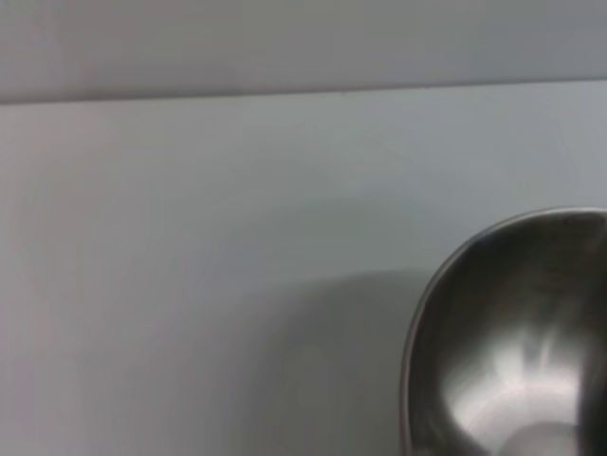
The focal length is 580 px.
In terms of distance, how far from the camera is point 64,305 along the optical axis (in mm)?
314

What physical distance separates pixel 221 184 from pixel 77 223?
0.298ft

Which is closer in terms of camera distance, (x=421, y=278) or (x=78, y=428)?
(x=78, y=428)

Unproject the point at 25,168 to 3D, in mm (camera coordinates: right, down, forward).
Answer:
(-172, -39, 369)

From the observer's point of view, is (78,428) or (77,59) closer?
(78,428)

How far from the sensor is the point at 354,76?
0.442 meters

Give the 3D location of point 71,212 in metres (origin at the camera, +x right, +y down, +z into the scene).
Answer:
(-0.136, -0.011, 0.351)

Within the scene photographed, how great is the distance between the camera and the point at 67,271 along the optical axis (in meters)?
0.327

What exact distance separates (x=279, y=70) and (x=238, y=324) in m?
0.198

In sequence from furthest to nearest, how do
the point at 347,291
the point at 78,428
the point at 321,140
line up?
the point at 321,140 > the point at 347,291 > the point at 78,428

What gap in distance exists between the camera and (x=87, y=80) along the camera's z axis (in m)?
0.395

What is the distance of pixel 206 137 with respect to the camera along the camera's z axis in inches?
15.83

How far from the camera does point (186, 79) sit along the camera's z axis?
41.1 centimetres

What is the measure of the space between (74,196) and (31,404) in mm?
131

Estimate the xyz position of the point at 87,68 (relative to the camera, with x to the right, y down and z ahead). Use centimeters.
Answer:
(-13.9, -10.8, 38.8)

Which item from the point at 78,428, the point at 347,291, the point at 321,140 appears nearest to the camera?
the point at 78,428

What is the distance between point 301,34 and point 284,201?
12.0 centimetres

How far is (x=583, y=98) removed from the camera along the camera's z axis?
1.570ft

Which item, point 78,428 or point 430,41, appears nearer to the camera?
point 78,428

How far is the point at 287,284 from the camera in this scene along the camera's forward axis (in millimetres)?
336

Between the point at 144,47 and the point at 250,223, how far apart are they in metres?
0.139

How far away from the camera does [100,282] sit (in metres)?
0.324

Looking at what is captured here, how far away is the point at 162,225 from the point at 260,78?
141 millimetres
